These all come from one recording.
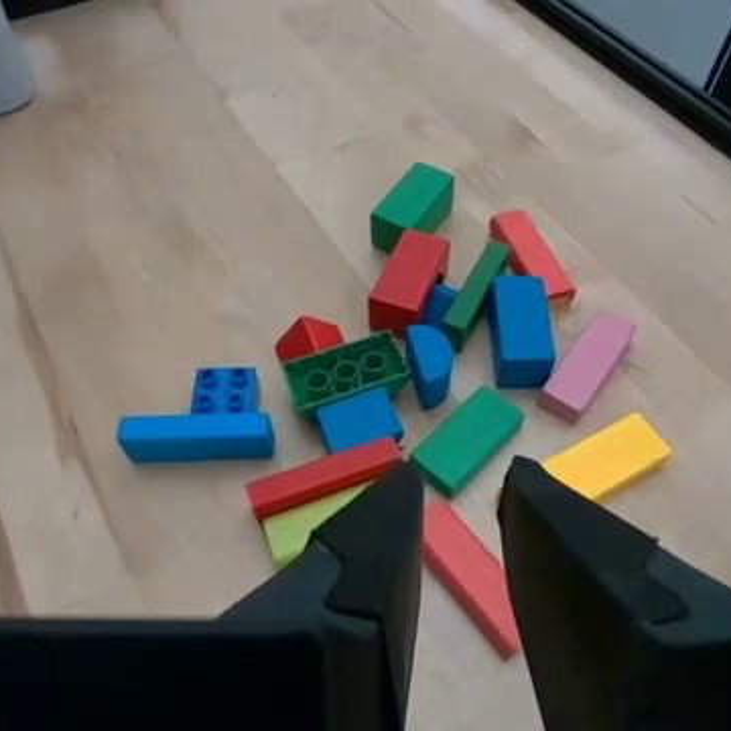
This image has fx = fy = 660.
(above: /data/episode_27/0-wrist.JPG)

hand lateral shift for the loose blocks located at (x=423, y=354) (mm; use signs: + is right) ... -2
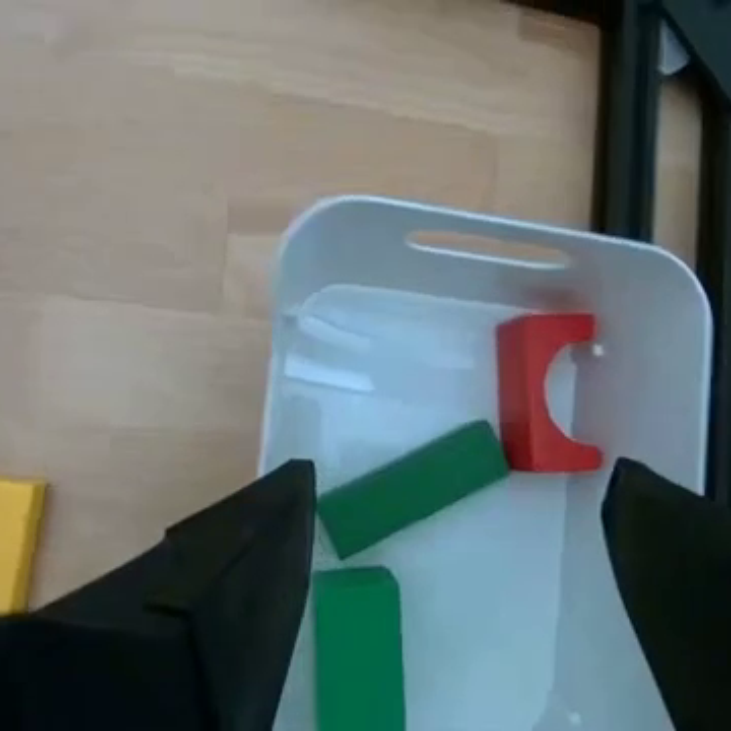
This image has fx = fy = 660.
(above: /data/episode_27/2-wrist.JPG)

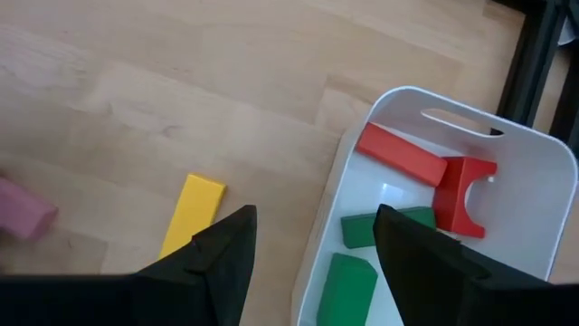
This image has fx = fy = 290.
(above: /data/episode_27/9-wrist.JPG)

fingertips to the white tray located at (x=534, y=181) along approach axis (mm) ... 90
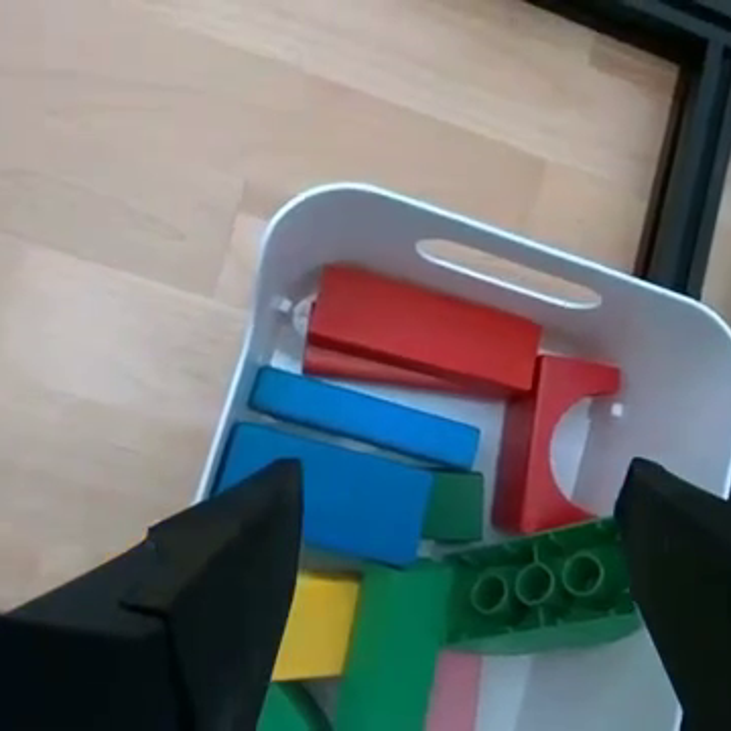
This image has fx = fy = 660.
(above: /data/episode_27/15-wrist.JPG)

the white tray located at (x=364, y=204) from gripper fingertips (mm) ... 90
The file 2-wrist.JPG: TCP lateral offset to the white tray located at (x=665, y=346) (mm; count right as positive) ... 79
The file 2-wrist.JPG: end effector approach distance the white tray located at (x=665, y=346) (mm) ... 120
